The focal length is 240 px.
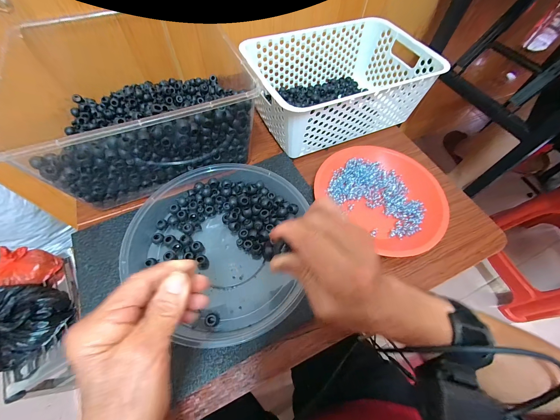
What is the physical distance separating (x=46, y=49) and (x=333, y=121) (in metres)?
0.487

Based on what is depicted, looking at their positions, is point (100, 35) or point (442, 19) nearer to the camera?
point (100, 35)

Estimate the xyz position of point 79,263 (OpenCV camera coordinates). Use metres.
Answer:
(-0.260, 0.069, 0.307)

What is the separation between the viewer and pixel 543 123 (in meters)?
0.494

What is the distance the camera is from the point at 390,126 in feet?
1.528

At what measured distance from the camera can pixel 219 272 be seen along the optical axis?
306 mm

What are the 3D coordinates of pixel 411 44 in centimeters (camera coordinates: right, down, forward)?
(23.9, -30.1, 42.9)

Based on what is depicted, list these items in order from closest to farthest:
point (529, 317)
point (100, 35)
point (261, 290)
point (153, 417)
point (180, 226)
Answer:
point (153, 417)
point (261, 290)
point (180, 226)
point (100, 35)
point (529, 317)

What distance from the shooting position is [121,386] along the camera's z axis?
0.134m

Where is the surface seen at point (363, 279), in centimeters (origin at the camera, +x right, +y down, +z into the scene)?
(5.6, 4.6, 15.8)

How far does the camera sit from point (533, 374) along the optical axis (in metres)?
0.196

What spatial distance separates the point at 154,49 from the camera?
0.457 m

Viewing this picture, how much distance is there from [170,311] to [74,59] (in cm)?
51.0

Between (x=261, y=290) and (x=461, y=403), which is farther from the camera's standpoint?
(x=261, y=290)

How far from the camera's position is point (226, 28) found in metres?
0.474

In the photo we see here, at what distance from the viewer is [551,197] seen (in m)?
0.634

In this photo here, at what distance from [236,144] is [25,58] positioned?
1.221 feet

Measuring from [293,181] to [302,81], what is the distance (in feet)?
0.836

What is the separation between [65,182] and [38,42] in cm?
28.2

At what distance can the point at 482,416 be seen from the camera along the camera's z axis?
0.179 m

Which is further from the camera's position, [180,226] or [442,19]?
[442,19]

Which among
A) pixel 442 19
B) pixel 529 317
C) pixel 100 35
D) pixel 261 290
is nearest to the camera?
pixel 261 290

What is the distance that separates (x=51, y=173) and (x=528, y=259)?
4.863 feet
